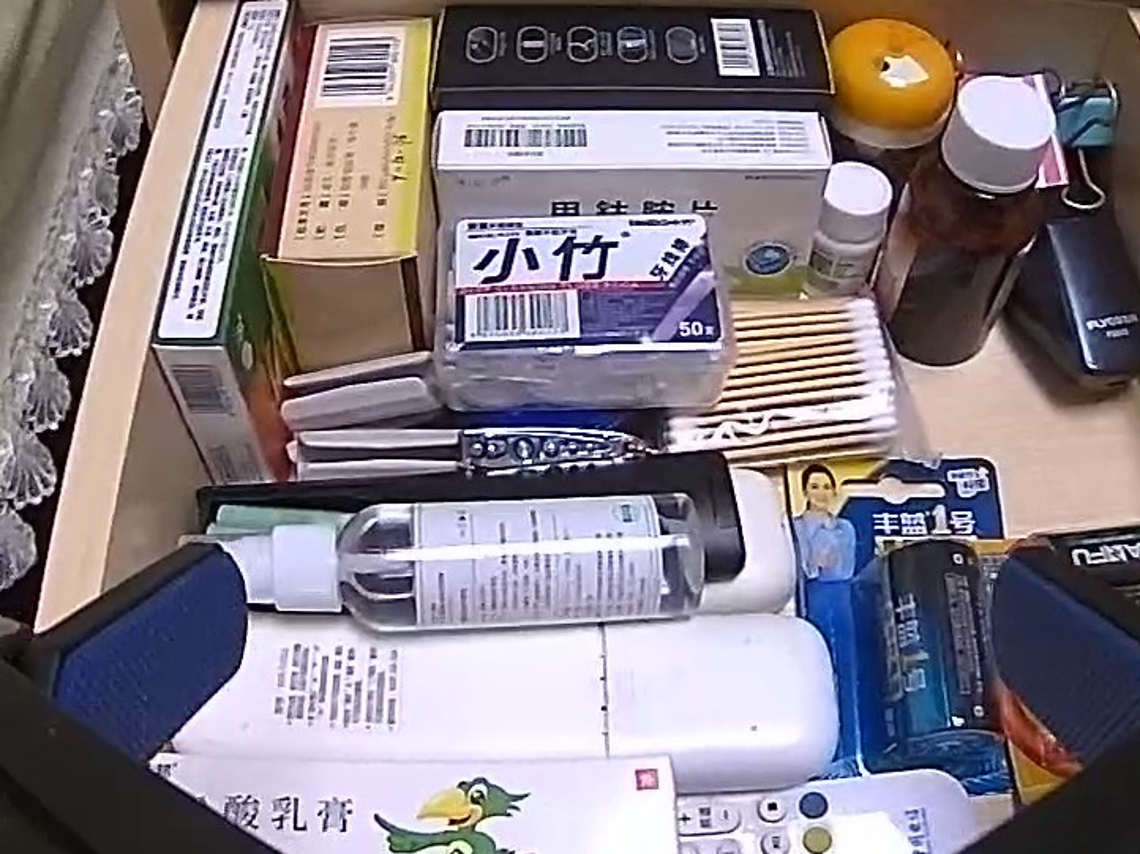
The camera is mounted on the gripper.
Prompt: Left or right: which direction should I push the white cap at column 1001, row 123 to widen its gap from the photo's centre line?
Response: Right

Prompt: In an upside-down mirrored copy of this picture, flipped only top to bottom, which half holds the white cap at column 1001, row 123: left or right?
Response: Right

